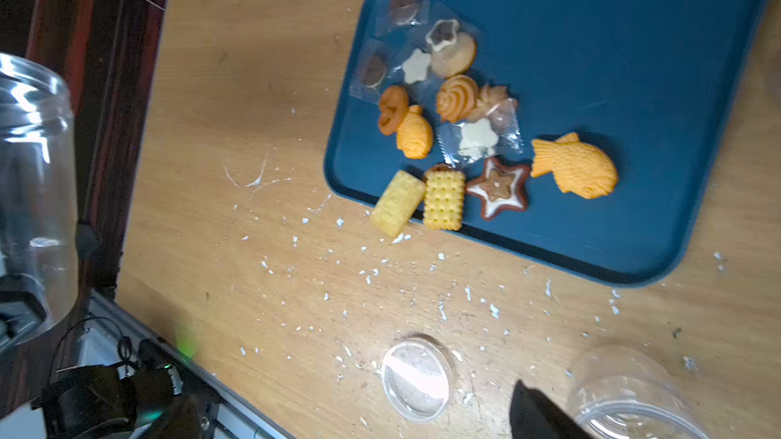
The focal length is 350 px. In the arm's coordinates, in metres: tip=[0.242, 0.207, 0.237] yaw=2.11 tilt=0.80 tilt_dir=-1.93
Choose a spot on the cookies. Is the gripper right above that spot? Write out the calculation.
Cookies: pixel (457, 99)
Going straight down, the gripper lands at: (509, 312)
Offset right in the picture ≈ -0.030 m
Offset up in the picture ≈ 0.168 m
Picture right, in the arm's axes = (cos(yaw), sin(yaw)) = (cos(2.11), sin(2.11)) = (-0.513, 0.858)
Picture up, in the arm's axes = (-sin(yaw), cos(yaw)) = (-0.858, -0.513)
Move = offset right * picture right + offset up * picture up = -0.030 * (-0.513, 0.858) + 0.168 * (-0.858, -0.513) = (-0.129, -0.112) m
New position = tip + move = (0.242, 0.207) + (-0.129, -0.112) = (0.113, 0.095) m
Length of the move = sqrt((-0.129)^2 + (-0.112)^2) = 0.171 m
Lined up (within 0.02 m)? 0.171 >= 0.02, so no
